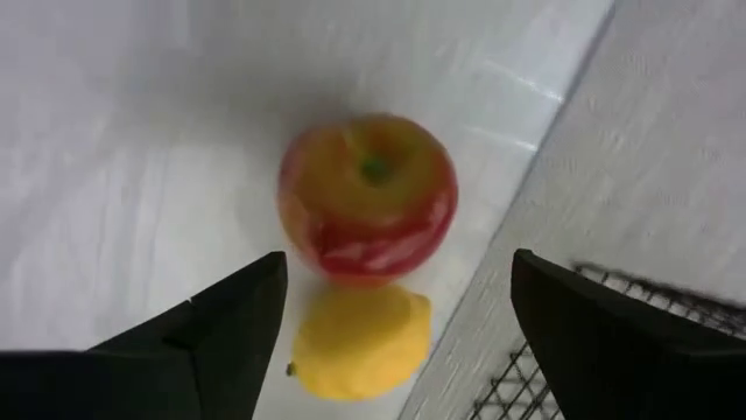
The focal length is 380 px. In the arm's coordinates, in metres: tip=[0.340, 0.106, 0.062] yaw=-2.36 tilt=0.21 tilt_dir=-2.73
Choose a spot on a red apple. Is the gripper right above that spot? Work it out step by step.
Red apple: pixel (367, 197)
Where the gripper would land: (397, 251)
Gap right in the picture ≈ -0.008 m
Gap up in the picture ≈ 0.015 m
Picture right, in the arm's axes = (cos(yaw), sin(yaw)) = (cos(-2.36), sin(-2.36)) = (-0.710, -0.704)
Picture up, in the arm's axes = (-sin(yaw), cos(yaw)) = (0.704, -0.710)
Move = gap right × picture right + gap up × picture up = -0.008 × (-0.710, -0.704) + 0.015 × (0.704, -0.710) = (0.016, -0.005) m
Target = tip + move = (0.340, 0.106) + (0.016, -0.005) = (0.356, 0.101) m
Distance to move = √(0.016² + (-0.005)²) = 0.017 m
Lined up (within 0.02 m)? 0.017 < 0.02, so yes
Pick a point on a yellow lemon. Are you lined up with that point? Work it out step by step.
Yellow lemon: pixel (358, 342)
Where the gripper would land: (397, 251)
Gap right in the picture ≈ -0.009 m
Gap up in the picture ≈ -0.060 m
Picture right, in the arm's axes = (cos(yaw), sin(yaw)) = (cos(-2.36), sin(-2.36)) = (-0.710, -0.704)
Picture up, in the arm's axes = (-sin(yaw), cos(yaw)) = (0.704, -0.710)
Move = gap right × picture right + gap up × picture up = -0.009 × (-0.710, -0.704) + (-0.060) × (0.704, -0.710) = (-0.036, 0.049) m
Target = tip + move = (0.340, 0.106) + (-0.036, 0.049) = (0.304, 0.155) m
Distance to move = √((-0.036)² + 0.049²) = 0.061 m
Lined up (within 0.02 m)? 0.061 ≥ 0.02, so no
